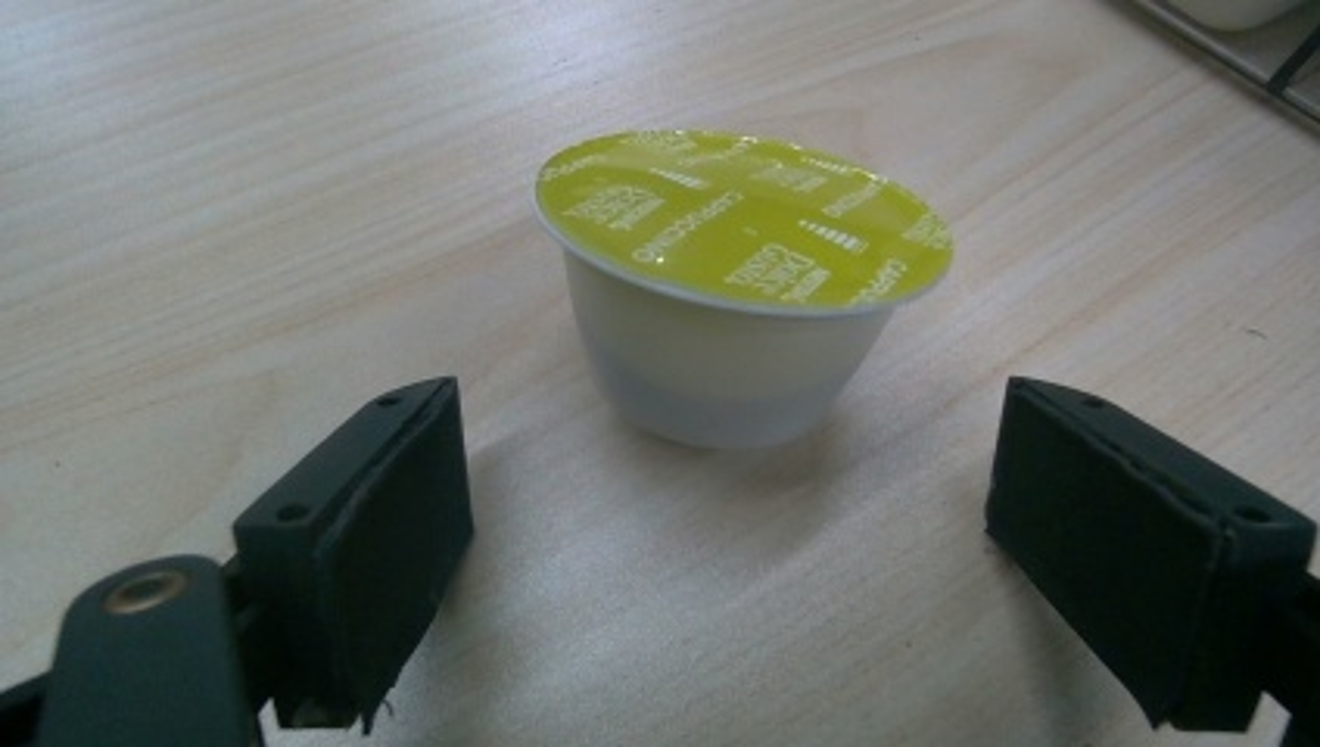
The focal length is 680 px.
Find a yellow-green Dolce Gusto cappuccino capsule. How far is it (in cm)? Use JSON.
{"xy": [748, 250], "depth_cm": 8.0}
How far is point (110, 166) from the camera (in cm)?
14.0
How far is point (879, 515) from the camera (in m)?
0.104
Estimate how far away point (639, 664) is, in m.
0.094
